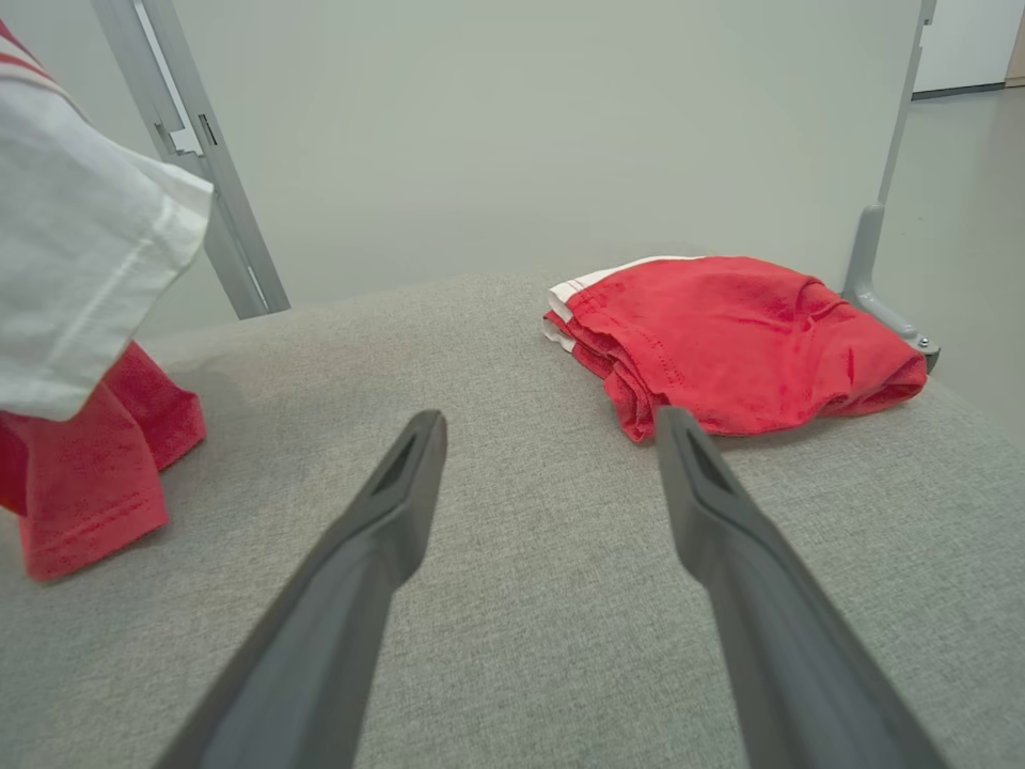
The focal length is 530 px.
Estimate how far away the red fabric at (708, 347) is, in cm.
28.1
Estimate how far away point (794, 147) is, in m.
0.809
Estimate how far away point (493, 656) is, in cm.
18.8
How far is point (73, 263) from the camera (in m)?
0.185
